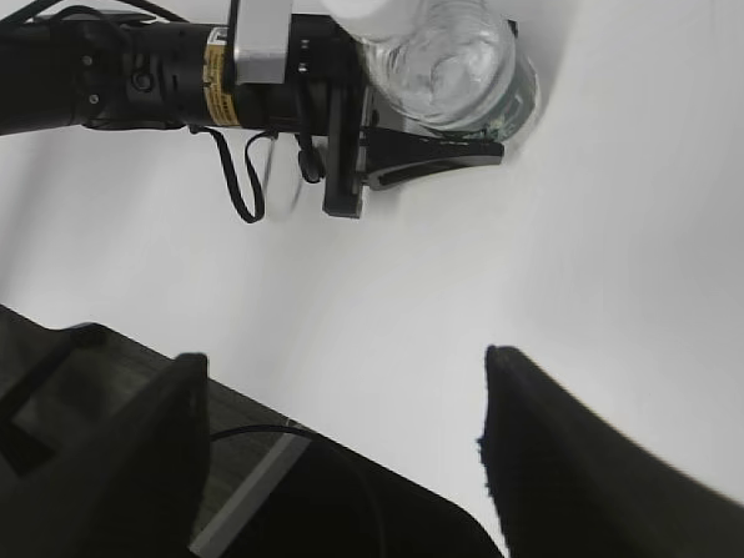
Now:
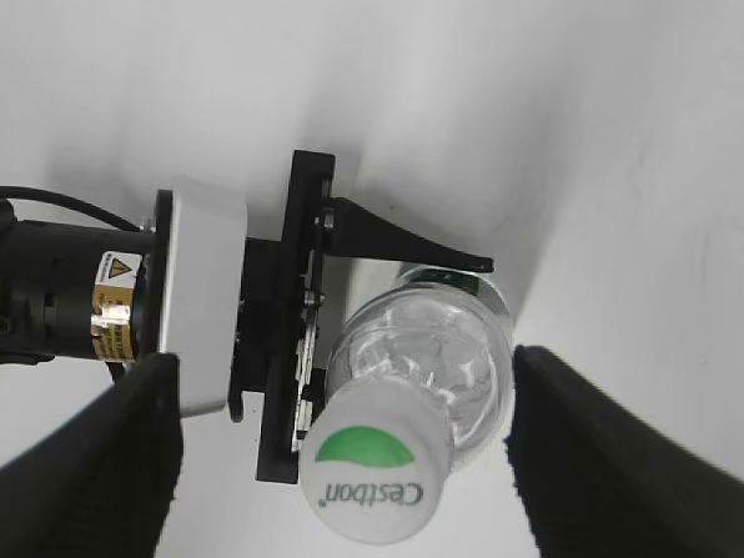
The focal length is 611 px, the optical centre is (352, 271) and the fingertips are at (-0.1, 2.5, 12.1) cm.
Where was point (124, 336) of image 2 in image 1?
[228, 101]
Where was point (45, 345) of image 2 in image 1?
[172, 100]
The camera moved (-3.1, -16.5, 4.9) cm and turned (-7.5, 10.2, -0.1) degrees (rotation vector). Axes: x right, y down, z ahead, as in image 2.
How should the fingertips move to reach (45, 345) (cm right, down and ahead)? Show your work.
In image 1: (172, 100)
Lens distortion: small
Without the rotation = (172, 100) rotated by (7.5, -10.2, 0.1) degrees = (33, -8)
Parallax in y = -8 - 345 = -353 px
Pixels from centre = -8 - 271 = -279 px
Depth = (focal length · move down - pixels from centre · move ahead) / parallax = (611 · (-16.5) - (-279) · 4.9) / (-353) = (-10081.5 - (-1367.1)) / (-353) = -8714.4 / (-353) = 24.7 cm
Right of the camera = (x - centre x) · depth / focal length = (45 - 352) · 24.7 / 611 = -12.4 cm
Down from the camera = (y - centre y) · depth / focal length = (345 - 271) · 24.7 / 611 = 3.0 cm
From the fingertips = (right, down, depth) - fingertips = (-12.4, 3.0, 24.7) - (-0.1, 2.5, 12.1) = (-12.3, 0.5, 12.6) cm
Between the fingers? no
